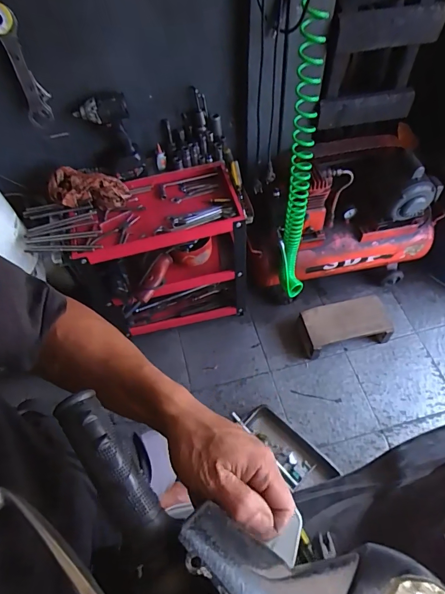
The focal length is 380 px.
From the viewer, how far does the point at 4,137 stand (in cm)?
103.8

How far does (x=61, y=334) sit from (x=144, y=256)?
0.910m

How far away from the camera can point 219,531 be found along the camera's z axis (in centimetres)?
25.4

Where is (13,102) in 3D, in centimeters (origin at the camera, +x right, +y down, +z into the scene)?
(-53.1, -49.3, 96.3)

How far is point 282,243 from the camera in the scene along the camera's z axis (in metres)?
1.236

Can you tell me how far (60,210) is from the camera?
3.596 feet

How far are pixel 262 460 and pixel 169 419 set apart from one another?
0.086 meters

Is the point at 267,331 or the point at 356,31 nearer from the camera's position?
the point at 356,31

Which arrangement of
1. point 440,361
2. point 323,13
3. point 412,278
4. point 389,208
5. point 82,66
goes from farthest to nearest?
1. point 412,278
2. point 440,361
3. point 389,208
4. point 82,66
5. point 323,13

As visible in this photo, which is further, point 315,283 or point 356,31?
point 315,283

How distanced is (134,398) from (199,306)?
3.688ft

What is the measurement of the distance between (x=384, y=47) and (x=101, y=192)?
87.1 cm

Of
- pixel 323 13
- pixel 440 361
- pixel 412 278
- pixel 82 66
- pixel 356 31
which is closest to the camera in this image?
pixel 323 13

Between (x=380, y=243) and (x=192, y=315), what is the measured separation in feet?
2.409

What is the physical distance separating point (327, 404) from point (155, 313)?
71.4 cm

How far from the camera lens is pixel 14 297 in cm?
33.6

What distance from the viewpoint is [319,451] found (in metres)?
1.237

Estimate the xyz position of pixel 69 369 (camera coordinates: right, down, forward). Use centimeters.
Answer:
(-15.0, 7.2, 37.2)

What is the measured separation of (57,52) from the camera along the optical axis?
3.475 ft

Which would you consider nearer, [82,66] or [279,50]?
[279,50]

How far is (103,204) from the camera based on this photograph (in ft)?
3.670

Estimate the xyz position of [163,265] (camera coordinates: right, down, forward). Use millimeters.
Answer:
(-186, -100, 1203)

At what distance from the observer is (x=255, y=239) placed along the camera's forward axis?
4.223 ft
